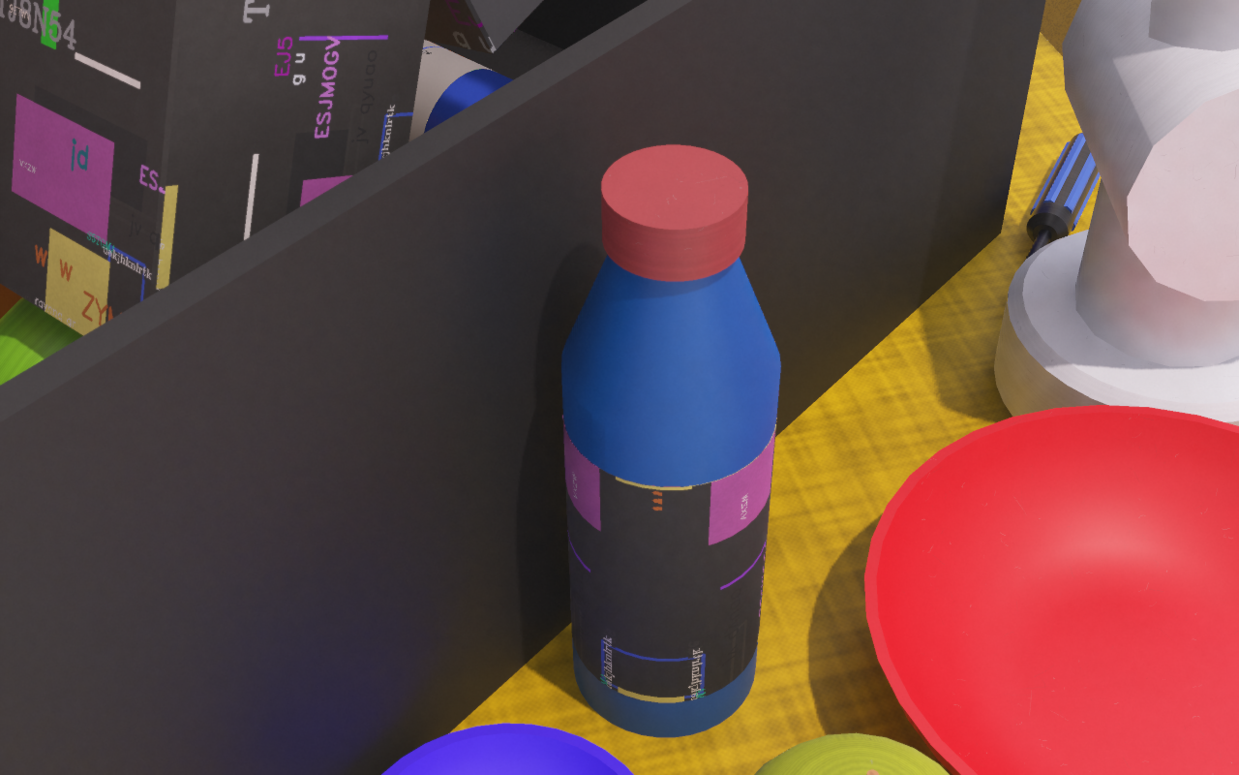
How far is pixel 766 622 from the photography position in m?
0.44

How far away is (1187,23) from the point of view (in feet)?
1.32

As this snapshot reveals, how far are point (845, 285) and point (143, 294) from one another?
235 millimetres

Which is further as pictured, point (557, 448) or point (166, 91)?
point (557, 448)

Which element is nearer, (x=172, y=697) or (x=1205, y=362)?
(x=172, y=697)

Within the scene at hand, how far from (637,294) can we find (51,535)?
4.87 inches

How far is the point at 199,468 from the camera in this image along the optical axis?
290 mm

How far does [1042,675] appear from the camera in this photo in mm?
417

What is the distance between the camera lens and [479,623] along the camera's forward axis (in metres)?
0.40

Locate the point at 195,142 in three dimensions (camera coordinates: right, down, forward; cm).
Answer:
(-8.2, -4.7, 30.5)

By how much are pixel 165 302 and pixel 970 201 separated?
330mm

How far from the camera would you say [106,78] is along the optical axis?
12.11 inches

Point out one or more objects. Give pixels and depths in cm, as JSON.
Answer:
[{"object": "screwdriver", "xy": [1063, 195], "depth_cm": 55.9}]

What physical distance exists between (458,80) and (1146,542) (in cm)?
27.6

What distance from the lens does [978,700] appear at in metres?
0.41

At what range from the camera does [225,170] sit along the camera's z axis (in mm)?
313

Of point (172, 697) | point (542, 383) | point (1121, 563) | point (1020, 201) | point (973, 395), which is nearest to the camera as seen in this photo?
point (172, 697)

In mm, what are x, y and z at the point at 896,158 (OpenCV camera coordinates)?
(83, -68, 470)
